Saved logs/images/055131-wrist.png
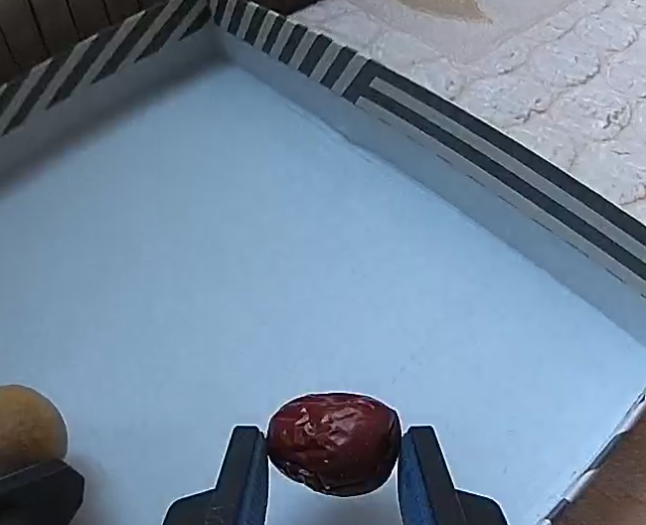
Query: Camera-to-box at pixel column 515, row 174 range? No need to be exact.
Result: Around 17 centimeters
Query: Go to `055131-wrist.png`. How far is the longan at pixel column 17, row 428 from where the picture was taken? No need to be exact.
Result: Around 13 centimeters
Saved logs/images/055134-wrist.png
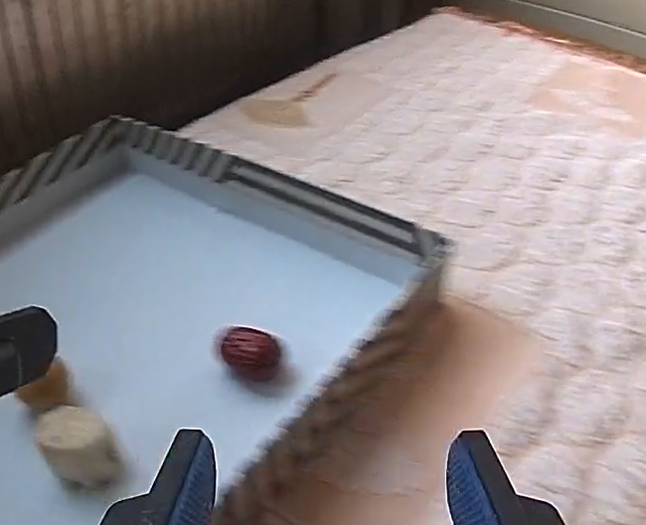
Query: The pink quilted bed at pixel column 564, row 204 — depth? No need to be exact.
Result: Around 35 centimeters
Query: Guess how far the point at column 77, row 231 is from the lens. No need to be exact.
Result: Around 32 centimeters
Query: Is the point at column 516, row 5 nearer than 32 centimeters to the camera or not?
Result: No
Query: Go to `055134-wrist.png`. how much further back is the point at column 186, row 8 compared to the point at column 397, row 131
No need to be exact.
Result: Around 11 centimeters
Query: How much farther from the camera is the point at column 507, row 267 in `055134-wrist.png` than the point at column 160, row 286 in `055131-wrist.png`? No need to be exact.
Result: 12 centimeters
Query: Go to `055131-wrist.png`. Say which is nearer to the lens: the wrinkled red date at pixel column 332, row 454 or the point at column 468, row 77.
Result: The wrinkled red date at pixel column 332, row 454
